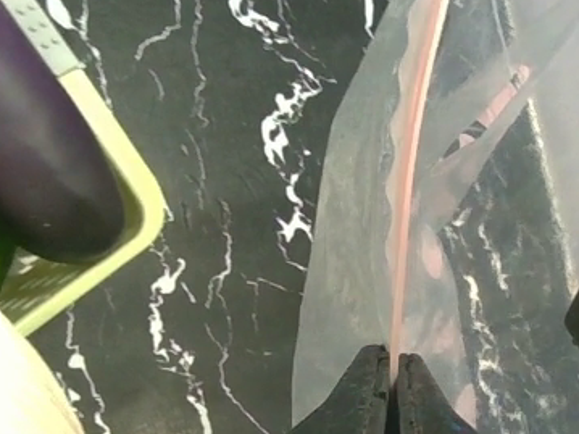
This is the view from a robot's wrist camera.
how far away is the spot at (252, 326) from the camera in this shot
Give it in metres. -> 0.383 metres
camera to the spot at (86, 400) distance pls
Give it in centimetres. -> 33.2 centimetres
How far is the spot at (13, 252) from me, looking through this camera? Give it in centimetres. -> 28.5 centimetres
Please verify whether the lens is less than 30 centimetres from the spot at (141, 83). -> no
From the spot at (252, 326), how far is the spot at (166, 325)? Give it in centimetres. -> 4.8 centimetres
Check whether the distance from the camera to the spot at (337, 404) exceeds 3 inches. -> yes
